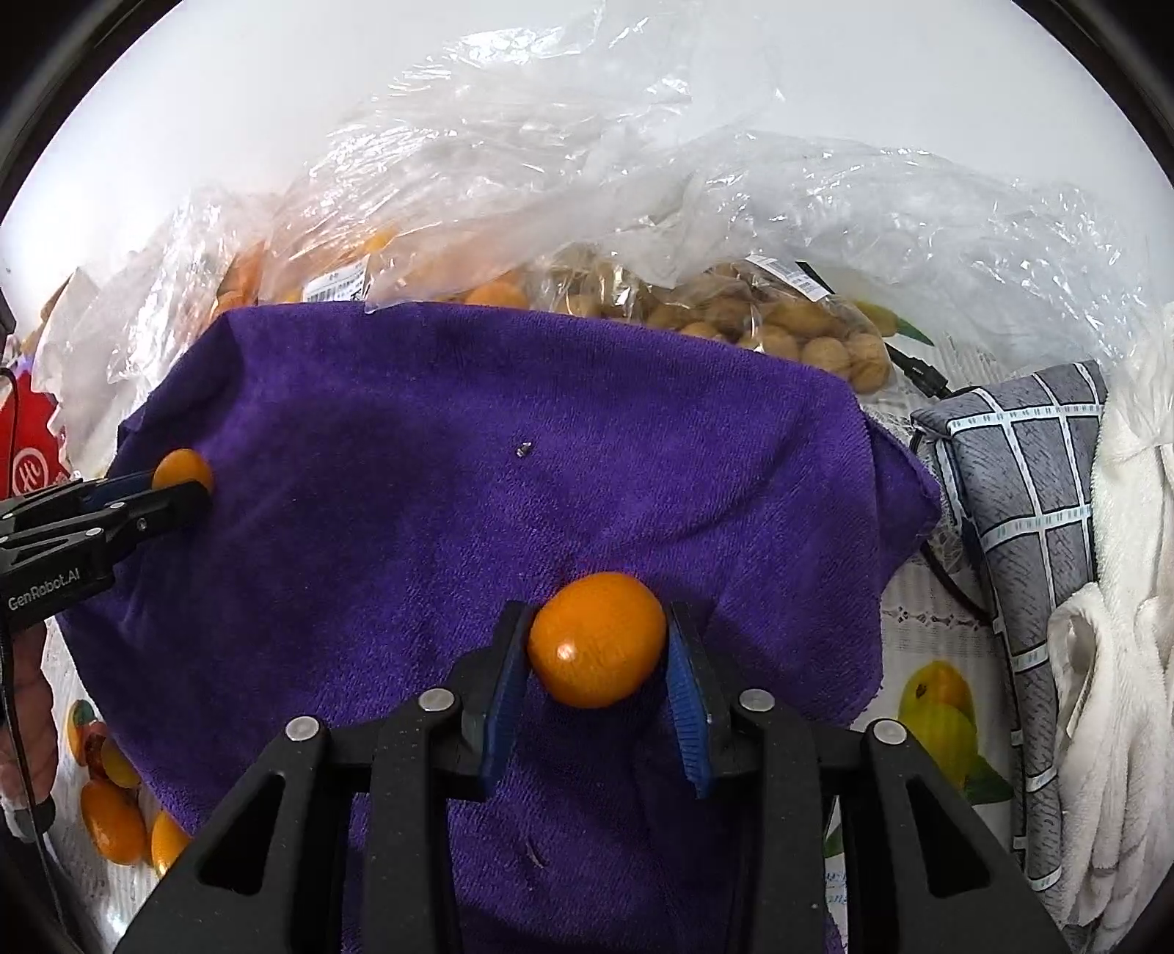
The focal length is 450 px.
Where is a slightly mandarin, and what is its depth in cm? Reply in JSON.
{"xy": [596, 641], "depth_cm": 9.9}
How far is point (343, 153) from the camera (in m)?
0.17
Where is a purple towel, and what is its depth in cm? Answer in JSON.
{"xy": [381, 511], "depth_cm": 14.8}
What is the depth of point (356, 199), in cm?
17.3
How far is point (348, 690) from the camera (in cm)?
11.5
